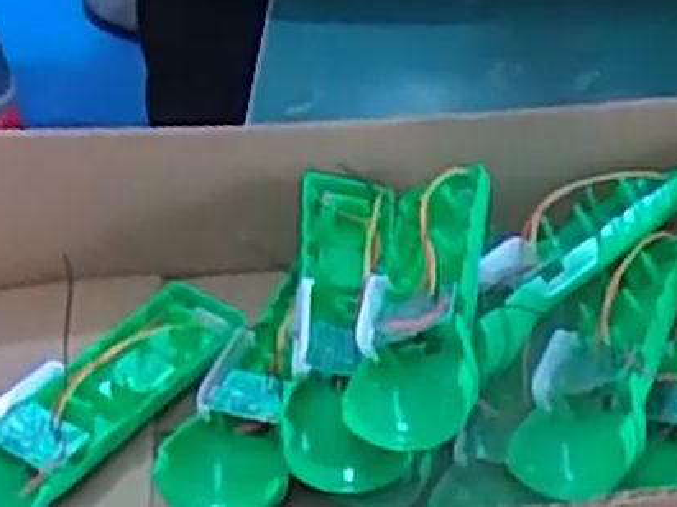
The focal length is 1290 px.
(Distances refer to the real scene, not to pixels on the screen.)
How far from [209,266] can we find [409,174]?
10.6cm

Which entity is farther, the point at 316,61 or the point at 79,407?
the point at 316,61

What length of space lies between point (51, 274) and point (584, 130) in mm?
262

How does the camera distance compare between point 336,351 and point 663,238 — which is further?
point 663,238

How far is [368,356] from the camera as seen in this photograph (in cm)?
50.4

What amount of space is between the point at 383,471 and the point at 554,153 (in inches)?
7.45

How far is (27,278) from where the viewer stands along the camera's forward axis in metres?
0.623

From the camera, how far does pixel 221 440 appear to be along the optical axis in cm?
53.5

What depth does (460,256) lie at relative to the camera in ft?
1.764

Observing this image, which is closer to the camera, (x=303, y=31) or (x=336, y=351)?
(x=336, y=351)

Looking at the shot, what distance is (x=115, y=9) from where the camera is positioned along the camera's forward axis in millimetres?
2119

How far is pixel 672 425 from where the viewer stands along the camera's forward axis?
0.504 m

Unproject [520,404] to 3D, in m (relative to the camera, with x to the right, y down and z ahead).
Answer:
(0.072, 0.060, 0.508)

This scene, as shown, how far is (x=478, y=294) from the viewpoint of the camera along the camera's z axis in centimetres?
54.6

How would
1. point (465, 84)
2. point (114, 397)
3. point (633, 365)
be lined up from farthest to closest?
point (465, 84)
point (114, 397)
point (633, 365)

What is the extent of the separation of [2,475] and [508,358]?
20.4 cm

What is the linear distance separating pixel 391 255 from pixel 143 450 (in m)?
0.131

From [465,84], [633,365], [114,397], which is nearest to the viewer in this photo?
[633,365]

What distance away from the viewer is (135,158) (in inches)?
23.67

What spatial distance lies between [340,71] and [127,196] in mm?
228

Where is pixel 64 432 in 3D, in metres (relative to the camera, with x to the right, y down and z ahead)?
(-0.108, 0.071, 0.516)

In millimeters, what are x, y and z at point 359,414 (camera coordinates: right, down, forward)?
(8, 61, 486)

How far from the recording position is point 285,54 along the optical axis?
2.671ft
